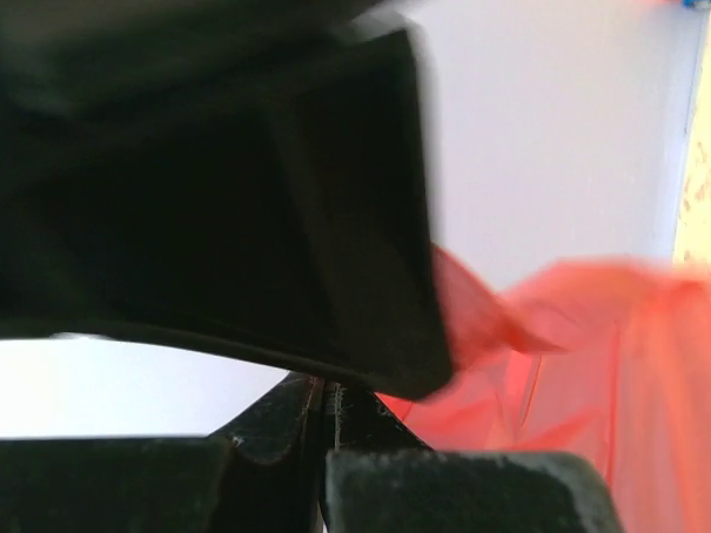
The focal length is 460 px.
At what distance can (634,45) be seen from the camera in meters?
0.53

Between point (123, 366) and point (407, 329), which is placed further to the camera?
point (123, 366)

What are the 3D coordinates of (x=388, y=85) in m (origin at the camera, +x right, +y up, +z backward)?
(0.005, 0.028, -0.071)

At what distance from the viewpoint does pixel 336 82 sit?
7.0 centimetres

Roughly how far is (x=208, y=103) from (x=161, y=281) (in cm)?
3.0

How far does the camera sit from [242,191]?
74mm

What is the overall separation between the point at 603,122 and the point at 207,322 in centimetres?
59.7

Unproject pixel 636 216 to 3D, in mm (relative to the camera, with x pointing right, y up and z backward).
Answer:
(347, 62, -560)

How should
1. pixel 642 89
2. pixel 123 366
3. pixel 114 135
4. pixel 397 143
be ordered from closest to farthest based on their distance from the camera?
pixel 114 135
pixel 397 143
pixel 642 89
pixel 123 366

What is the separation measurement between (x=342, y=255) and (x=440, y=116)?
0.52 metres

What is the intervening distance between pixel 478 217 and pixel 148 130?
1.814 feet

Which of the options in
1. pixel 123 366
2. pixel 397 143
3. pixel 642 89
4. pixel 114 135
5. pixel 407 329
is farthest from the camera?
pixel 123 366

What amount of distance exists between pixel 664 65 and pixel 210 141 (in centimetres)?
63.7

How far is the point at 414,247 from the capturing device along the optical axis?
0.296 feet

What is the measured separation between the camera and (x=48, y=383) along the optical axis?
601mm

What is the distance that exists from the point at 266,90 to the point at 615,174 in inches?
23.57

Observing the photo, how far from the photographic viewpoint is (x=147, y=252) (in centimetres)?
7.1

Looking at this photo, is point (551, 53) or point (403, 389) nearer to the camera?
point (403, 389)

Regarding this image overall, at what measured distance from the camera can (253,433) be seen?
0.246 ft

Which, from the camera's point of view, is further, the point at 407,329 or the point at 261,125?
the point at 407,329

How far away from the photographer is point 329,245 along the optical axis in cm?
8.4

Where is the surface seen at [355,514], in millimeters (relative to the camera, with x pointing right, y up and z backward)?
(0, -17, -31)

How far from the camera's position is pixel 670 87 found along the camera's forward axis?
0.53 m
